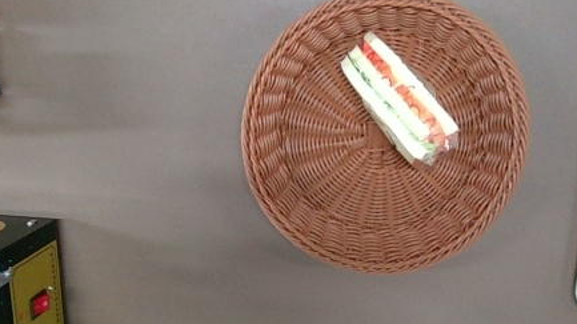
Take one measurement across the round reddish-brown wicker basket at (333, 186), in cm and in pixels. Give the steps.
Actual size ≈ 29.0 cm
Opposite edges: (243, 120), (527, 139)
Size in the image = √((527 − 243)² + (139 − 120)²) = 285 px
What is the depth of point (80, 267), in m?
0.646
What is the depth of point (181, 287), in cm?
64.6
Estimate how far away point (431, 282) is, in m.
0.629
